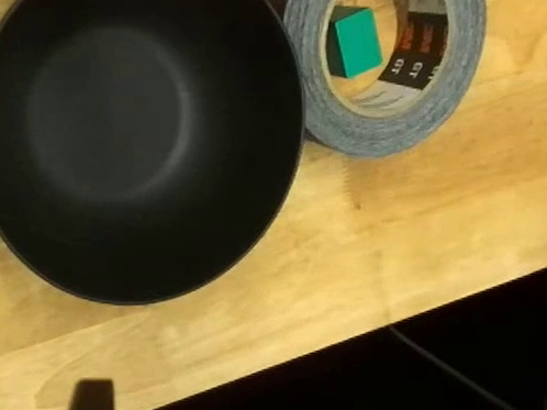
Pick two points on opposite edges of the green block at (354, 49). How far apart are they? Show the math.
Actual span ≈ 3.6 cm
Endpoints: (354, 9), (354, 78)
Apparent span = 78 - 9 = 69 px
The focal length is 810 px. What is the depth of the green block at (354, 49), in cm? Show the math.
Depth = focal length × actual span / apparent span = 810 × 3.6 / 69 = 42.3 cm
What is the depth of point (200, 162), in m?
0.454
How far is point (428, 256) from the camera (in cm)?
55.4
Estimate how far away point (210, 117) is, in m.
0.447
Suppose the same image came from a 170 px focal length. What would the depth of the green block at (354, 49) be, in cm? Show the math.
Depth = focal length × actual span / apparent span = 170 × 3.6 / 69 = 8.9 cm
